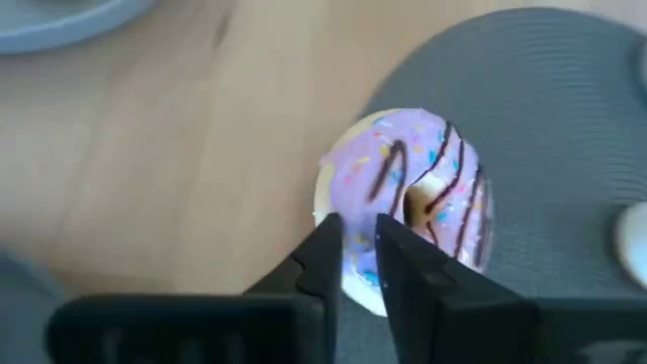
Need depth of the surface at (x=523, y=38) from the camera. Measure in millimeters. 208 millimeters
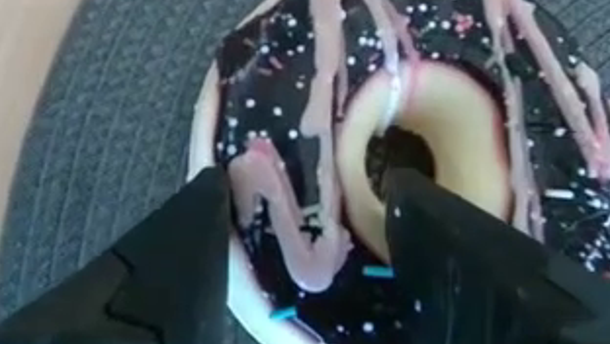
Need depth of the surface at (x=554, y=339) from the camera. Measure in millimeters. 64 millimeters
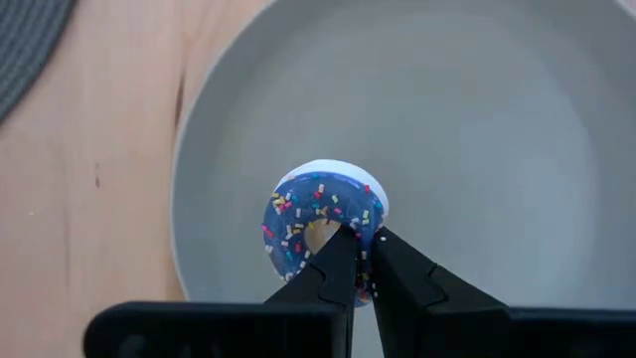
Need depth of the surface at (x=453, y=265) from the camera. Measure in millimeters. 138 millimeters
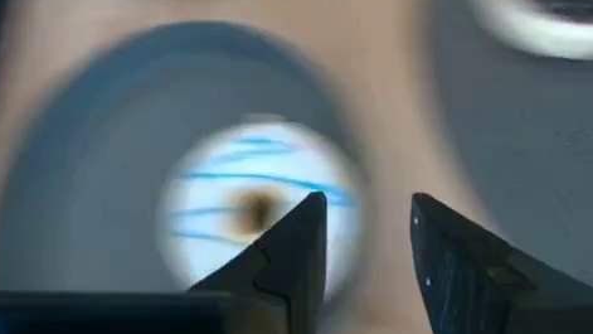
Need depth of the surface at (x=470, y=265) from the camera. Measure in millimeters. 70 millimeters
